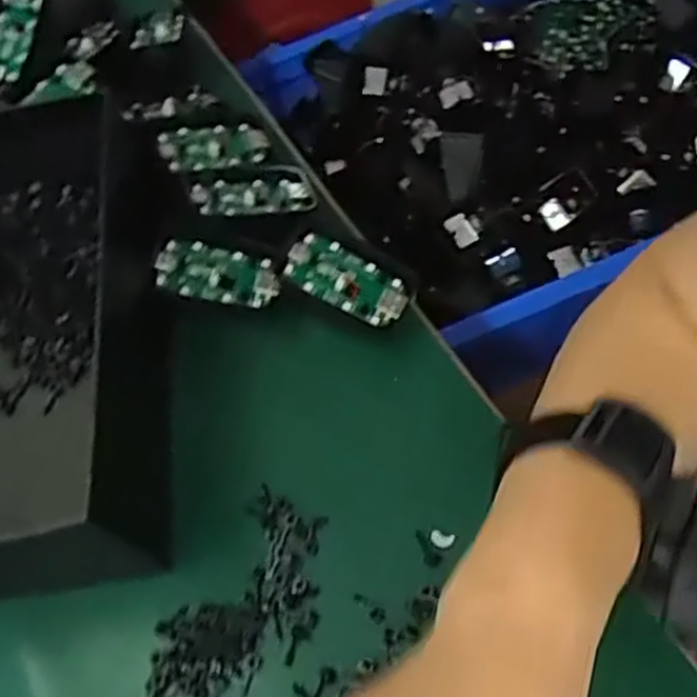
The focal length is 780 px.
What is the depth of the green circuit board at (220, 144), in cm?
46.8
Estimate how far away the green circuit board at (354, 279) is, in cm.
41.0
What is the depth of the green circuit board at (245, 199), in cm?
44.6
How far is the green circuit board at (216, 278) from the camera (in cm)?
42.1
